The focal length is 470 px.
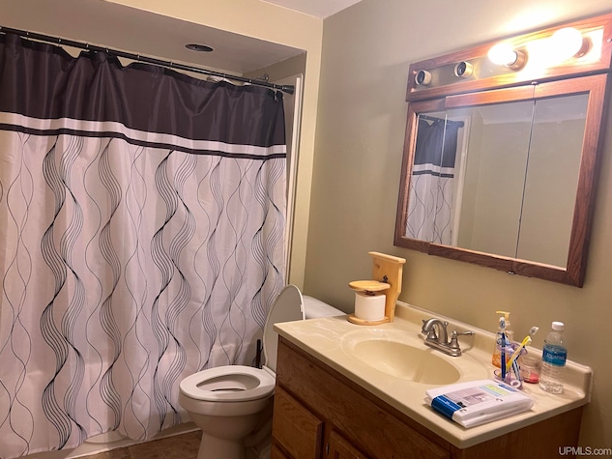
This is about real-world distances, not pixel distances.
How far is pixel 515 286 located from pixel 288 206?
1.35 metres

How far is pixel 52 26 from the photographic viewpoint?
2324mm

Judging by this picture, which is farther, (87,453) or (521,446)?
(87,453)

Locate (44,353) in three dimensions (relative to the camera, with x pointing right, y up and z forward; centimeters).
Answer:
(-117, -56, 211)

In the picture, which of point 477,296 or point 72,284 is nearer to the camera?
point 477,296

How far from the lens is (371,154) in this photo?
2.12m

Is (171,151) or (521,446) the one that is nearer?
(521,446)

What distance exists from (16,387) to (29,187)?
0.88 m

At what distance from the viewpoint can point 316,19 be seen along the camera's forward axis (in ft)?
8.02

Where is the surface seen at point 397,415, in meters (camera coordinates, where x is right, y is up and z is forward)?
(0.24, -0.49, 1.24)

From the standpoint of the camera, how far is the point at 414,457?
1194 mm

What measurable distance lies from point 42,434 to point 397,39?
2370 millimetres

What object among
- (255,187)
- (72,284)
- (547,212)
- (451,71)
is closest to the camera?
(547,212)

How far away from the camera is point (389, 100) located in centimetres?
204

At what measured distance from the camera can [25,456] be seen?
2158 millimetres

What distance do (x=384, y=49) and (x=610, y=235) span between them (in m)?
1.22

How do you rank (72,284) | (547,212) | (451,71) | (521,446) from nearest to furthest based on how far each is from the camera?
1. (521,446)
2. (547,212)
3. (451,71)
4. (72,284)

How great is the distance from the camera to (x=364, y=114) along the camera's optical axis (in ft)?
7.11

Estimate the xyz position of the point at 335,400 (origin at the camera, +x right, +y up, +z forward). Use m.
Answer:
(0.09, -0.53, 1.47)

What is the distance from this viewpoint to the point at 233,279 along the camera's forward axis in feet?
8.31

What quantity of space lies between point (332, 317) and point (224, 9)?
150 centimetres

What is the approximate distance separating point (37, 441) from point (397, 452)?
1.76m

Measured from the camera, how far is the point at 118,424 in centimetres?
231
